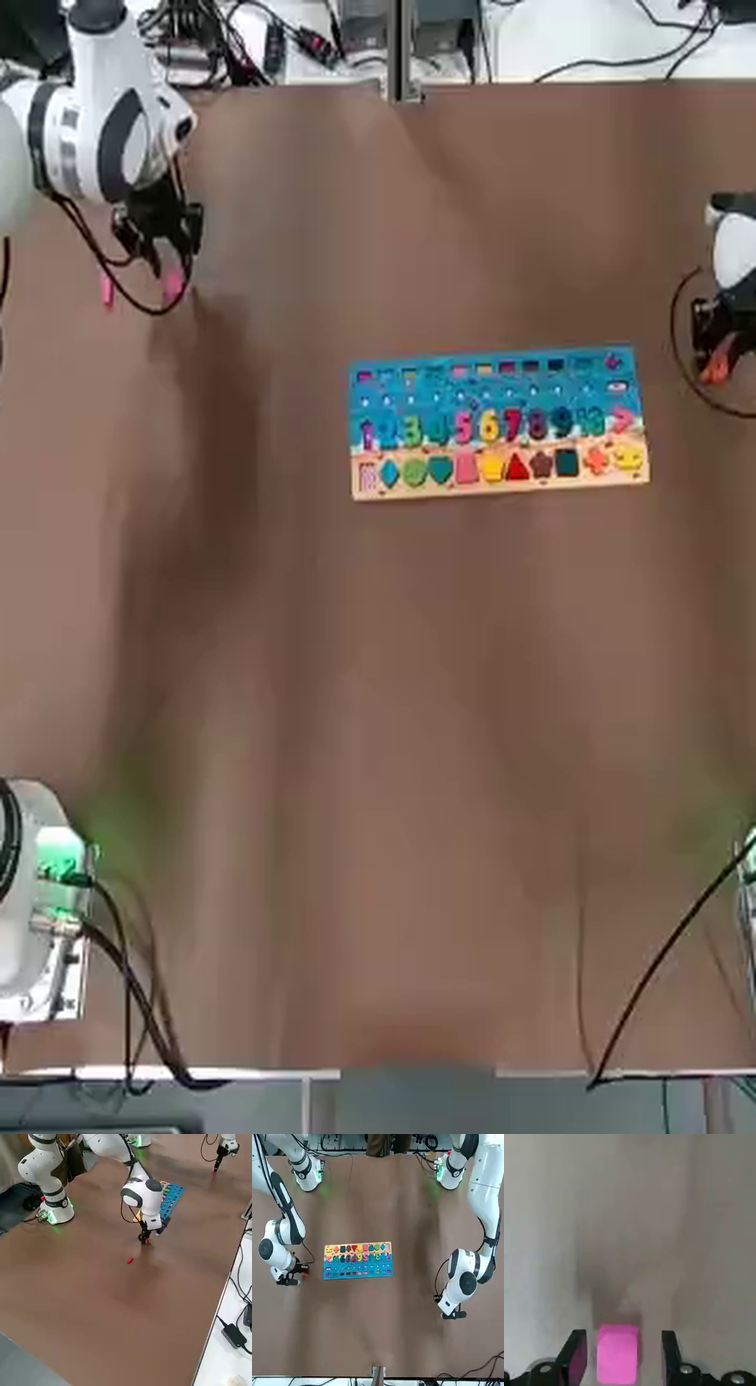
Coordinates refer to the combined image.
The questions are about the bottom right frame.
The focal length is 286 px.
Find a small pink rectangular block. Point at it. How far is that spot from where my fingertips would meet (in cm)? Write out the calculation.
Where the fingertips would meet: pixel (624, 1344), depth ≈ 15.6 cm
Small pink rectangular block: pixel (616, 1354), depth ≈ 16.6 cm
Ahead = object depth - fingertip depth = 16.6 - 15.6 = 1.0 cm
Right of the fingertips ≈ -0.5 cm
Down from the fingertips ≈ 0.9 cm
Straight-line distance = √(ahead² + right² + down²) = √(1.0² + (-0.5)² + 0.9²) = 1.4 cm
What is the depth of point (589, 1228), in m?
0.165
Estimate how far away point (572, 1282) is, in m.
0.171
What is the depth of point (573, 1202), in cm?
16.3
